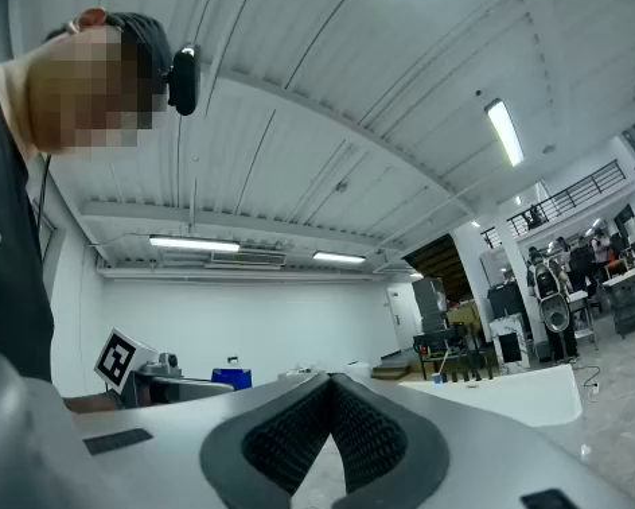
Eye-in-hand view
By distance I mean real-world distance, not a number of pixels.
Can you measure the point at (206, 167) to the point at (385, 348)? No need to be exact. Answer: approx. 18 ft
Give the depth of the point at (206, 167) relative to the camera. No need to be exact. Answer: approx. 6 ft
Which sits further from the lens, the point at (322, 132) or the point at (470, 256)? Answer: the point at (470, 256)
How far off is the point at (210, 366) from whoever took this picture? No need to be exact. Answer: approx. 10 ft
